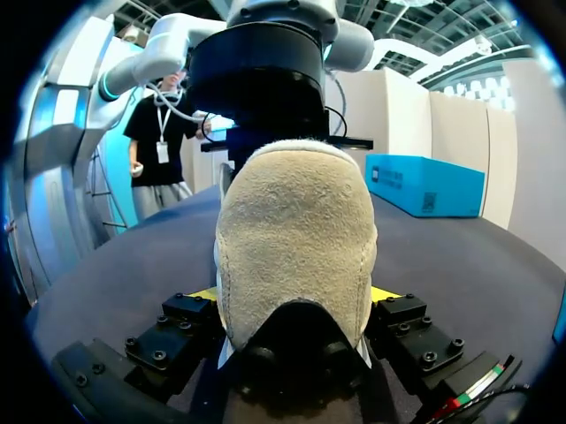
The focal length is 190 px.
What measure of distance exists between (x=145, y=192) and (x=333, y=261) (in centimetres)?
119.9

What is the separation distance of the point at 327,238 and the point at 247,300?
0.041 m

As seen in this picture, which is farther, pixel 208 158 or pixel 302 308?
pixel 208 158

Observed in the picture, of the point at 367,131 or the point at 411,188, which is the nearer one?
the point at 411,188

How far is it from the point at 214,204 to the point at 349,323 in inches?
18.42

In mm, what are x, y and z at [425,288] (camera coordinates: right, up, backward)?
(138, -75, -151)

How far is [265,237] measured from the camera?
72 millimetres

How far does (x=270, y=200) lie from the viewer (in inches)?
2.84

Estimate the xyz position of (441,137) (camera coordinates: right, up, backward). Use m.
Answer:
(1.682, 0.921, -1.494)

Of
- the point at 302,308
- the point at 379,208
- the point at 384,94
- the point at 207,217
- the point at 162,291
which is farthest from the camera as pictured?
the point at 384,94

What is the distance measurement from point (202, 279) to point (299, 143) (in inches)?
6.72

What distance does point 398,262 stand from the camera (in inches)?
8.01

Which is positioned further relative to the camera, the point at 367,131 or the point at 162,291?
the point at 367,131

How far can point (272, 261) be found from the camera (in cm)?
7.0

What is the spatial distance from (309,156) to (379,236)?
0.827 feet

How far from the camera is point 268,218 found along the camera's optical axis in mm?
72

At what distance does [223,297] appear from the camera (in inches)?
2.86

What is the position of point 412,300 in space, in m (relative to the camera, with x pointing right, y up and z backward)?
(0.061, -0.043, -0.076)

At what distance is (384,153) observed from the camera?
1532 millimetres

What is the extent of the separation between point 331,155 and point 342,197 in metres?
0.019

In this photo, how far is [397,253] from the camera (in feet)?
0.732

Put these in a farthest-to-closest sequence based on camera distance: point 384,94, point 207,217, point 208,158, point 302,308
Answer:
point 208,158
point 384,94
point 207,217
point 302,308

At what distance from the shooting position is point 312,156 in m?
0.073
